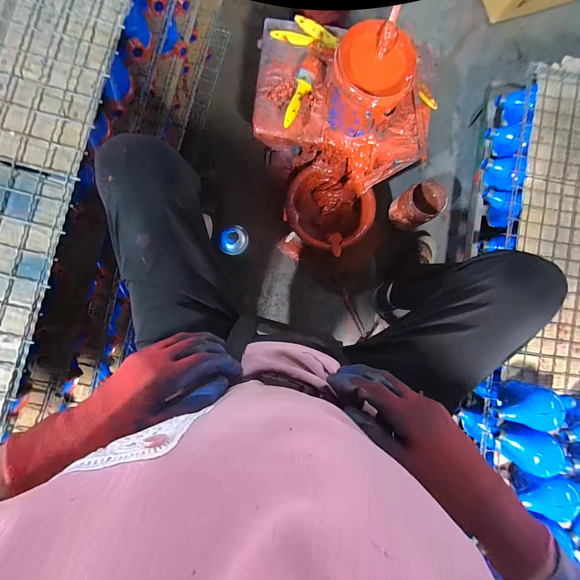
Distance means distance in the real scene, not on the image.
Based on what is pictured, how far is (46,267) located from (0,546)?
1.074ft

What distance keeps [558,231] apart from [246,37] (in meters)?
0.953

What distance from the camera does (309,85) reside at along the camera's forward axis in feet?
1.912

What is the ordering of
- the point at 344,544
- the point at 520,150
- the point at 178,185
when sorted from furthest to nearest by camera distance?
the point at 520,150 > the point at 178,185 > the point at 344,544

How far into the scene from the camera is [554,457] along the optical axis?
52.7 centimetres

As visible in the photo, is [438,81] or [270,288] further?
[438,81]

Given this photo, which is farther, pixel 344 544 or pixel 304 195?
pixel 304 195

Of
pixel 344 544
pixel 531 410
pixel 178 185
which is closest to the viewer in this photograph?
pixel 344 544

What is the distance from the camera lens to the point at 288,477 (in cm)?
17.1

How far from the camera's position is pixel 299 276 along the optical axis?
0.838 meters

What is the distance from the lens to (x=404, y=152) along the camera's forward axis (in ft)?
2.074

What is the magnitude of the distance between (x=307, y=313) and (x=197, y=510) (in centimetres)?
69.4

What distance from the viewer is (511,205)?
2.032 feet

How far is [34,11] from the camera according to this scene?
37.9cm

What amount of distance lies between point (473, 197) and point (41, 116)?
0.859m

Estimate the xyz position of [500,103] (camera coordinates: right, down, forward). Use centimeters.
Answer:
(49.4, -43.7, 65.7)

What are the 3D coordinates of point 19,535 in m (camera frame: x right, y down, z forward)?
(-0.122, 0.111, 0.126)

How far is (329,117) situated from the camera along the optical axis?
0.610 metres

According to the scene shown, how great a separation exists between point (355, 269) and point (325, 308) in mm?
142

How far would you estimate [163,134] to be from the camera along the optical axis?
61.0 cm

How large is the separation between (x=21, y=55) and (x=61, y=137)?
0.125 meters

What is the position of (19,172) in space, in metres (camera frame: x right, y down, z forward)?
(-0.353, -0.154, 0.365)

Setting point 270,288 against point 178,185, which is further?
point 270,288
